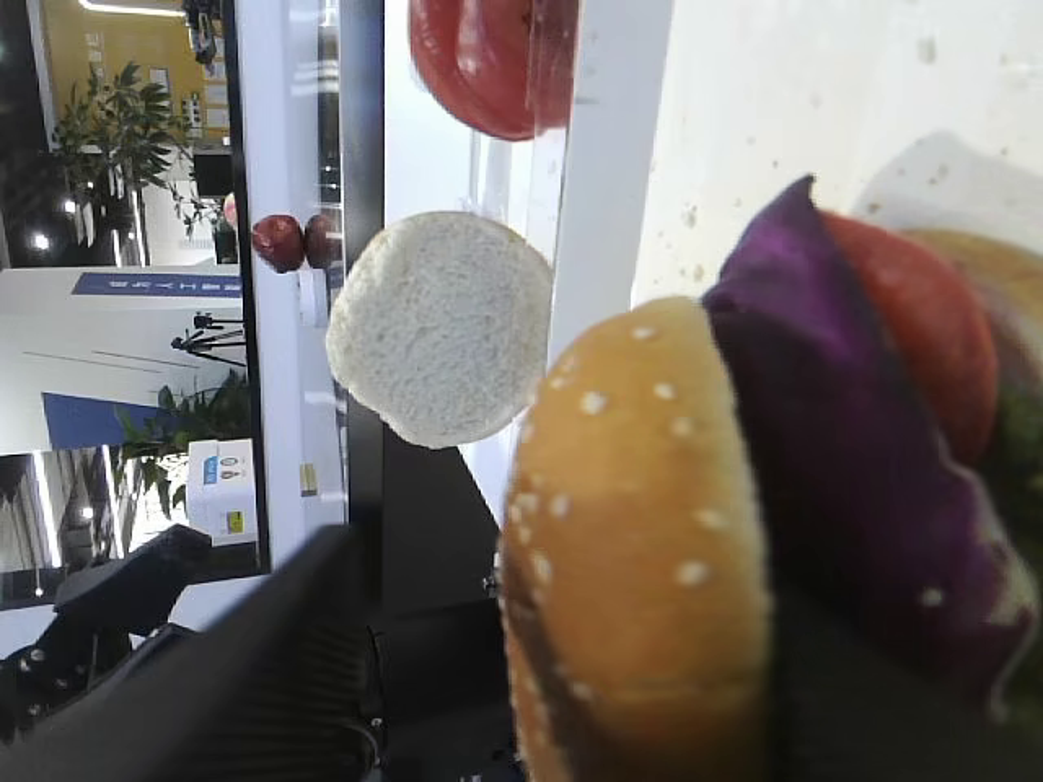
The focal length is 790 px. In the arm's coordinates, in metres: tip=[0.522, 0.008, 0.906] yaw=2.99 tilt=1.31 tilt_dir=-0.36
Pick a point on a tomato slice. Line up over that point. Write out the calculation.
Tomato slice: at (921, 326)
Going straight down, the gripper lands at: (959, 537)
Gap right in the picture ~ 0.015 m, after correcting for the viewing angle (in raw pixels, the point is left of the landing spot)
Gap up in the picture ~ 0.040 m
Picture right, in the arm's axes = (cos(yaw), sin(yaw)) = (cos(2.99), sin(2.99)) = (-0.989, 0.151)
Picture up, in the arm's axes = (-sin(yaw), cos(yaw)) = (-0.151, -0.989)
Move = gap right * picture right + gap up * picture up = 0.015 * (-0.989, 0.151) + 0.040 * (-0.151, -0.989) = (-0.021, -0.037) m
New position = tip + move = (0.522, 0.008) + (-0.021, -0.037) = (0.501, -0.029) m
Distance to move = sqrt((-0.021)**2 + (-0.037)**2) = 0.043 m
Lined up already (within 0.02 m)? 0.043 >= 0.02, so no
